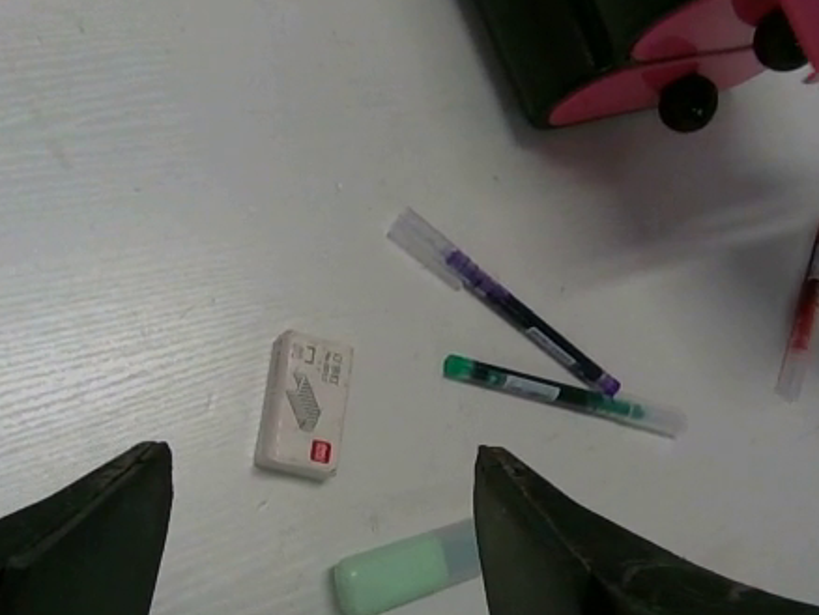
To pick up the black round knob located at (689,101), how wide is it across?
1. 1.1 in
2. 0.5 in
1
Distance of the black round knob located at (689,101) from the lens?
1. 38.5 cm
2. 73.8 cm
1
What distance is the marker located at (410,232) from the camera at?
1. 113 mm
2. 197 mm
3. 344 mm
3
